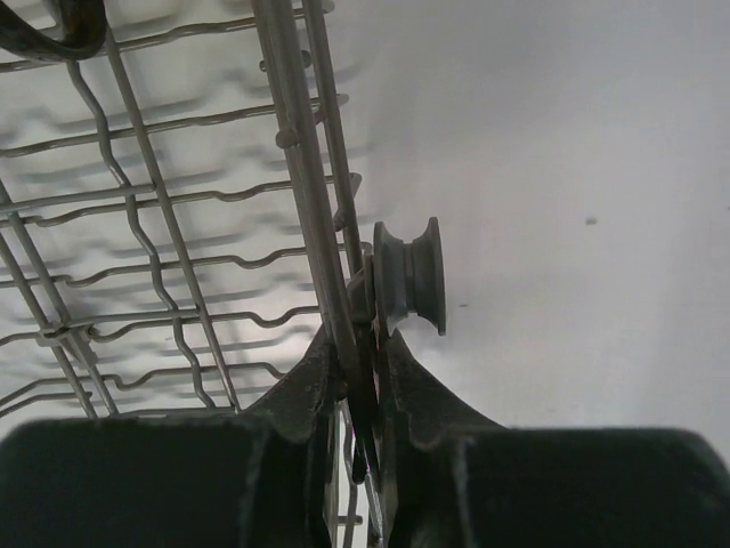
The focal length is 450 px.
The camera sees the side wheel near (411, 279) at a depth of 4.6 inches.
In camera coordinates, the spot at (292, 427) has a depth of 2.7 inches.
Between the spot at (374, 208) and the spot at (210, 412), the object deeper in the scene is the spot at (210, 412).
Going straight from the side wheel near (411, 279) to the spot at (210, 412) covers 6.9 inches.
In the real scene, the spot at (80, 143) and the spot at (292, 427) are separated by 6.8 inches, point to point.
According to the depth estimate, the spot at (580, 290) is 7.9 inches from the camera.
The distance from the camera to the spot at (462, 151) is 7.0 inches.
